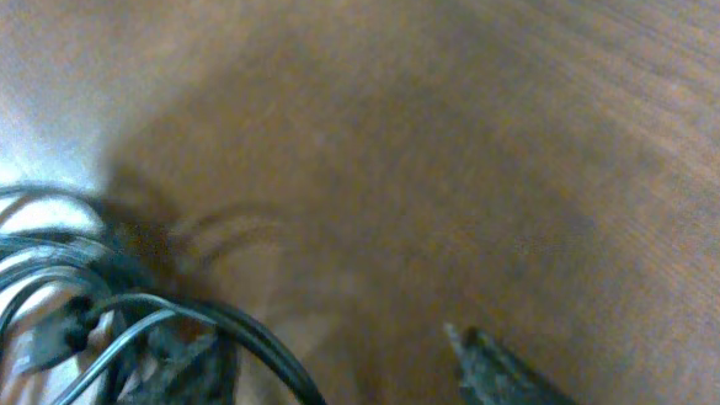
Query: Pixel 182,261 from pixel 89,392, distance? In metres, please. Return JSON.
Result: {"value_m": 0.05}
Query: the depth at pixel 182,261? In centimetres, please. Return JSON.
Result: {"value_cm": 12}
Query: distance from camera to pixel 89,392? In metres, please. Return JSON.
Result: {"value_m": 0.12}
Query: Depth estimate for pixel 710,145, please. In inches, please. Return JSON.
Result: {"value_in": 4}
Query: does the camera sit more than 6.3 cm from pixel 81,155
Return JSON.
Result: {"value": true}
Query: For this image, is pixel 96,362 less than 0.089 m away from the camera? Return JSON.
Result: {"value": false}
